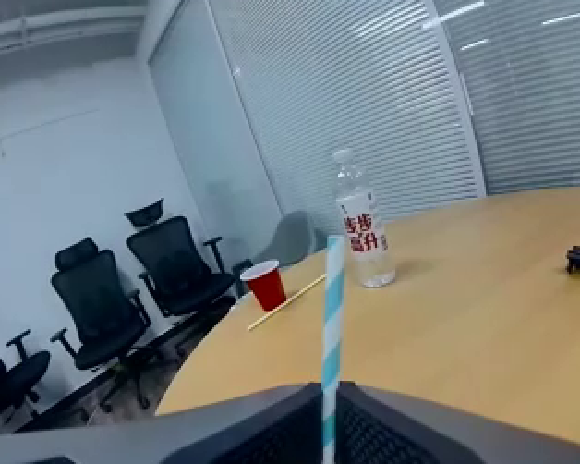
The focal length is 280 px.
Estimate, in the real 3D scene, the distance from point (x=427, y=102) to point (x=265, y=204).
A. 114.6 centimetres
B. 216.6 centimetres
A
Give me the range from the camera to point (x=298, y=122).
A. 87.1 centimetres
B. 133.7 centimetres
B
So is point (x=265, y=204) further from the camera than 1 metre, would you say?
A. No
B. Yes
B
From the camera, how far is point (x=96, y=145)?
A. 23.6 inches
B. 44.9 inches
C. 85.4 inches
C
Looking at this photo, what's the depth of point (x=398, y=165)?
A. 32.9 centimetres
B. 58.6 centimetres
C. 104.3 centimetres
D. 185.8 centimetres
C
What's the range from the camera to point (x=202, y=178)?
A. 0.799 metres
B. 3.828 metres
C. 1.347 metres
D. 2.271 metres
D
